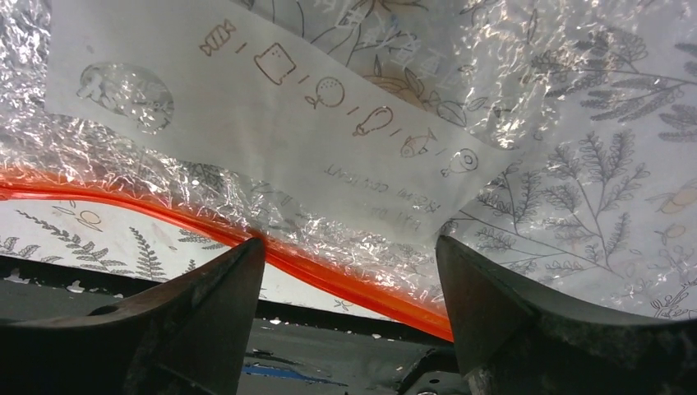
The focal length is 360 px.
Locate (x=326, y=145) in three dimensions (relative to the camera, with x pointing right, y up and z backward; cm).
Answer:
(-0.8, 1.9, -12.0)

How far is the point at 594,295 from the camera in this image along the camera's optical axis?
174 mm

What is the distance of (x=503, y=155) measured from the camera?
4.78 inches

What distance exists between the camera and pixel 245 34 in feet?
0.318

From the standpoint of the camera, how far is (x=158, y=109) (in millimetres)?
112

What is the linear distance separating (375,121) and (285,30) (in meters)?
0.037

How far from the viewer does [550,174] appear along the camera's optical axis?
0.126 m

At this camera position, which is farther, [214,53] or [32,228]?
[32,228]

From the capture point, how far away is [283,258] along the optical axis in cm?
15.5

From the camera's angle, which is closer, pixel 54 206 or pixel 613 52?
pixel 613 52

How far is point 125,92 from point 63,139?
3.3 centimetres

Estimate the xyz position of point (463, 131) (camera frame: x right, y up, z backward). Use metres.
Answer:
(0.037, 0.023, -0.116)

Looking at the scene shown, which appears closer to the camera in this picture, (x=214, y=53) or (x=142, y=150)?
(x=214, y=53)

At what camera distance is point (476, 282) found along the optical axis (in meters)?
0.099

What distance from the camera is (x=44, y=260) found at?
162 millimetres

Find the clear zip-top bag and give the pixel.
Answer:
(272, 123)

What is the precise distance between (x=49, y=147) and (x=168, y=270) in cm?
7.0

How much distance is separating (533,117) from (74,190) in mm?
164
